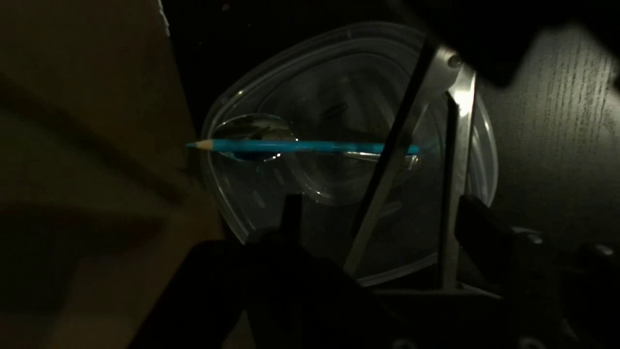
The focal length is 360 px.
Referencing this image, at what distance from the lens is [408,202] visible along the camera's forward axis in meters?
0.272

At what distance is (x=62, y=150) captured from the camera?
17.1 cm

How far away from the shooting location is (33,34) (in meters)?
0.163

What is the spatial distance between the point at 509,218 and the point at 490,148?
0.423ft

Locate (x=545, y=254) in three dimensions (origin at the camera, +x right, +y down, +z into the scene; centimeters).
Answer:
(7.2, 2.4, 11.1)

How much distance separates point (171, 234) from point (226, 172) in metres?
0.066

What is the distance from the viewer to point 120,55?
22.6 cm

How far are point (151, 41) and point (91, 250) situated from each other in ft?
0.521

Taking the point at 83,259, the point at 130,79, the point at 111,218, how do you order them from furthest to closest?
the point at 130,79 > the point at 111,218 > the point at 83,259

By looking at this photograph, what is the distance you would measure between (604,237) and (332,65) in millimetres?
275

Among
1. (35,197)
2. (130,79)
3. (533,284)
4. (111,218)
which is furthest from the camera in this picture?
(130,79)

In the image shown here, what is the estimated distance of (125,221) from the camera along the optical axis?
0.211m

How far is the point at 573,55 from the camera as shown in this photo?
0.842 feet

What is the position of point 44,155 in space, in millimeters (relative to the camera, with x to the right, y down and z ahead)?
(-122, -9, 162)

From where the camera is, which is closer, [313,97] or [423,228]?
[423,228]

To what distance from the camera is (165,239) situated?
0.250 meters

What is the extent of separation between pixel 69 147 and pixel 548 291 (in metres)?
0.204

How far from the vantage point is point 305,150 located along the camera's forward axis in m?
0.233

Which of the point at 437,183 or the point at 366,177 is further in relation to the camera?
the point at 366,177

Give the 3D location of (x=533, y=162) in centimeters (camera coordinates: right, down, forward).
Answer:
(18.0, -1.1, 29.0)

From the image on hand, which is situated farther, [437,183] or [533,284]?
[437,183]

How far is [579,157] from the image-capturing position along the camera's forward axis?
283 millimetres

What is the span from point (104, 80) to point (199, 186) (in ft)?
0.405
